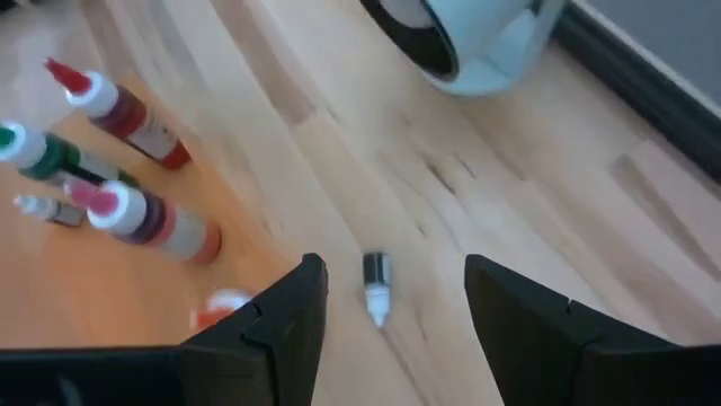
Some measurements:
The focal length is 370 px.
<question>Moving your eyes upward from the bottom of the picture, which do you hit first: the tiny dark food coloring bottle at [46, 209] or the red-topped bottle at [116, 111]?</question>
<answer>The tiny dark food coloring bottle.</answer>
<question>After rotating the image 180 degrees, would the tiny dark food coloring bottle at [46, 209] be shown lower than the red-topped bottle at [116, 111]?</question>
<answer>No.</answer>
